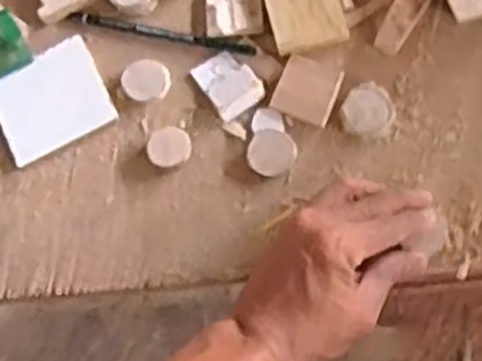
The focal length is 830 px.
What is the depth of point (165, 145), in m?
0.56
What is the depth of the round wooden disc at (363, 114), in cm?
57.4
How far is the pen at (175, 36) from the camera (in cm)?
59.5
